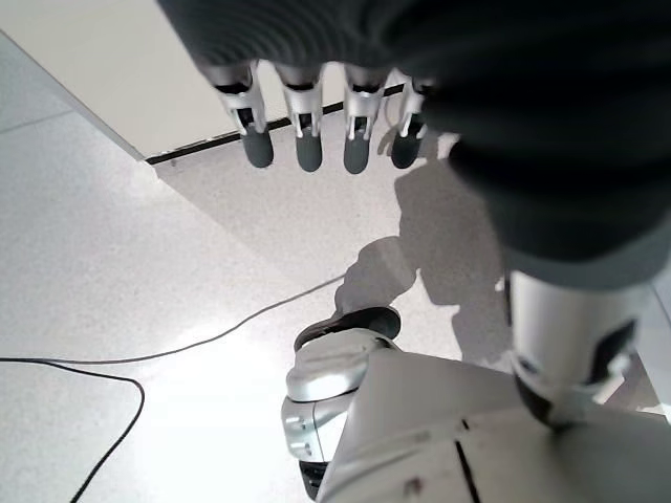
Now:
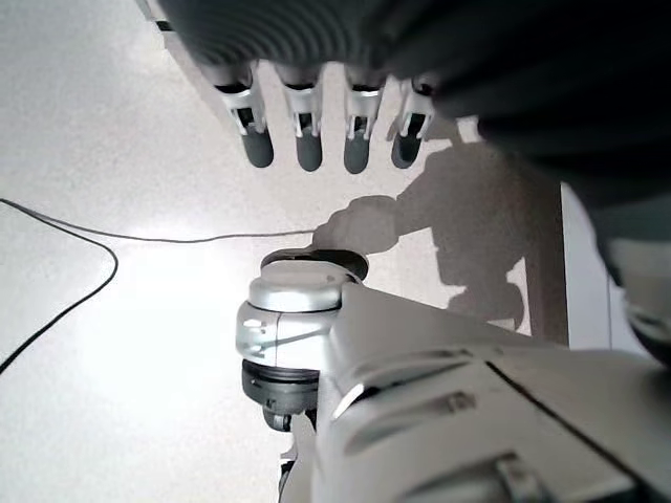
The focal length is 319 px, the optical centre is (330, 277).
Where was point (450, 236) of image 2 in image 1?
[467, 261]
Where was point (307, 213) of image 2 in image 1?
[323, 280]
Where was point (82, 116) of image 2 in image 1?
[98, 260]
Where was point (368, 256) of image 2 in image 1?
[396, 305]
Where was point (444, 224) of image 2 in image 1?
[455, 249]
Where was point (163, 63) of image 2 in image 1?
[160, 191]
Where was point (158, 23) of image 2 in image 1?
[148, 160]
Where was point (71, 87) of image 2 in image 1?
[84, 238]
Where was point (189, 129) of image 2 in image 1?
[196, 241]
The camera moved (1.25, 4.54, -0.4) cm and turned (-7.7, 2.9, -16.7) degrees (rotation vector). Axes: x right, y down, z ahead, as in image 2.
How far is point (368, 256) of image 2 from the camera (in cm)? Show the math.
Match in image 1: (396, 305)
Lens distortion: small
With the camera's turn undone = (396, 305) rotated by (7.7, -2.9, 16.7) degrees = (375, 278)
Parallax in y = 278 − 256 = 22 px
Pixels from centre = 278 − 277 = 1 px
Depth = (focal length × move down − pixels from centre × move ahead) ÷ parallax = (319 × 4.54 − 1 × (-0.4)) ÷ 22 = (1448.26 − (-0.4)) ÷ 22 = 1448.66 ÷ 22 = 65.8 cm
